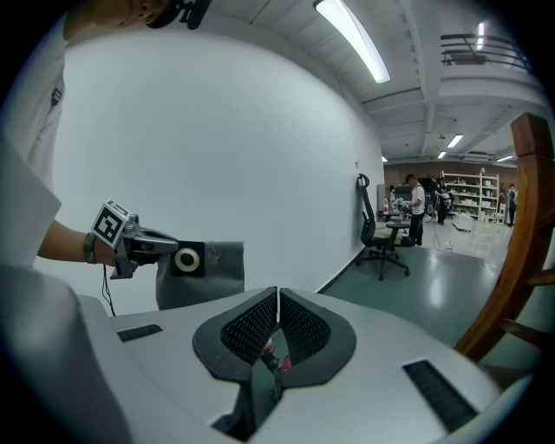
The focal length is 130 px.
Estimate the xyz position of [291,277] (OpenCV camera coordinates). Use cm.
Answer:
(8.1, 38.2, 87.1)

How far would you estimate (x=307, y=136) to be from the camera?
836mm

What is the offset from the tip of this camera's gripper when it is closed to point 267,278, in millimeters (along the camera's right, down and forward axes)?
(-69, 287, 641)

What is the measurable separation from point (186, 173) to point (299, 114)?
83.3cm

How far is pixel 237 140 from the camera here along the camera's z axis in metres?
0.554

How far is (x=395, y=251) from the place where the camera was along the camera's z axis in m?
1.481

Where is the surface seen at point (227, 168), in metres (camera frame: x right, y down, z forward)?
(-0.239, -0.243, 0.548)

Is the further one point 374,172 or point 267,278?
point 374,172

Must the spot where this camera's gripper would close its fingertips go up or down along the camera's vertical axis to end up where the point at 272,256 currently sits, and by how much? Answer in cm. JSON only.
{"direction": "down", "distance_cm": 14.8}

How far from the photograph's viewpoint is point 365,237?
130.3cm

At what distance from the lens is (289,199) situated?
0.789m

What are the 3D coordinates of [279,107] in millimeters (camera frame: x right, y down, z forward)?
(-4, -718, 669)

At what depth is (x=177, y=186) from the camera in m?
0.432

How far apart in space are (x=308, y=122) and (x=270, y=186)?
0.624 metres

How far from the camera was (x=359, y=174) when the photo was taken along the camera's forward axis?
131.3 centimetres

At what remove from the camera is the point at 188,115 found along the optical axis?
40.1 cm

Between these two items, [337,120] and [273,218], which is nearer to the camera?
[273,218]

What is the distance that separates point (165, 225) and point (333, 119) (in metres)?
1.539

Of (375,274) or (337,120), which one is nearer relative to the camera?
(337,120)

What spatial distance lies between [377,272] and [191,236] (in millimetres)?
1799

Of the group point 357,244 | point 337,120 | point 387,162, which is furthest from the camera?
point 387,162

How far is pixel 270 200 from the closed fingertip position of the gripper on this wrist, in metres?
0.626

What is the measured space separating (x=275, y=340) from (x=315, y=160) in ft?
4.406

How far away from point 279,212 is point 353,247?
124.4cm

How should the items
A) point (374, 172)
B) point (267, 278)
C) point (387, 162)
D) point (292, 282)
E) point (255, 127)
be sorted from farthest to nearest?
point (387, 162)
point (374, 172)
point (292, 282)
point (267, 278)
point (255, 127)

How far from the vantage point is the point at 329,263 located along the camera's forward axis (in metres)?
1.172

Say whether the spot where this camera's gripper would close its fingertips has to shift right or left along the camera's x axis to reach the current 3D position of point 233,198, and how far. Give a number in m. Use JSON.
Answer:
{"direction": "left", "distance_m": 0.209}
